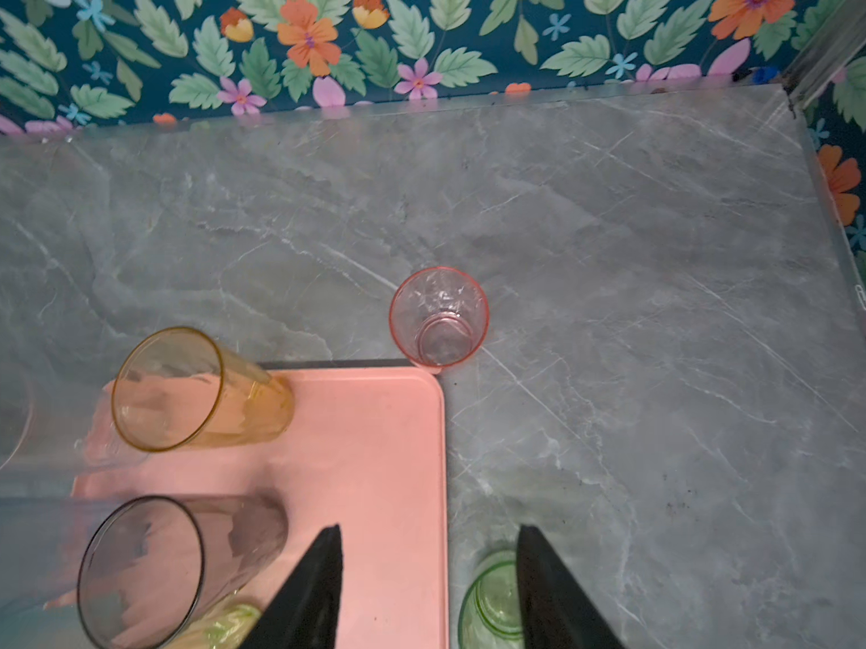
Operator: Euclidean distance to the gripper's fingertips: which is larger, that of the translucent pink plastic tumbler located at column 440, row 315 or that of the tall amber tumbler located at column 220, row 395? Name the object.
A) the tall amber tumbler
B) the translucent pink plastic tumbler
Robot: B) the translucent pink plastic tumbler
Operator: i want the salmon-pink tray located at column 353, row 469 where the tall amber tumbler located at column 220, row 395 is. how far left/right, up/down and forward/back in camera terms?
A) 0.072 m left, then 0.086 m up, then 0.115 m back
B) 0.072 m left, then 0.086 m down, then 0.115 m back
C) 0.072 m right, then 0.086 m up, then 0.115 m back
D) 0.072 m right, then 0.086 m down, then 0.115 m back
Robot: A) 0.072 m left, then 0.086 m up, then 0.115 m back
